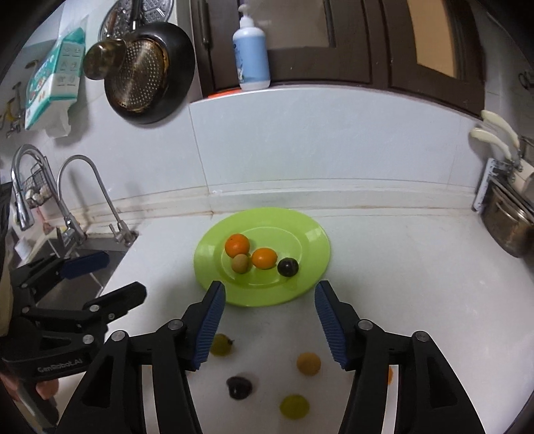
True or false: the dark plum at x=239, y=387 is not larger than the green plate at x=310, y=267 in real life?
true
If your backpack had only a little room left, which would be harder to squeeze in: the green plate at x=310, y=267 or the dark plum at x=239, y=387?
the green plate
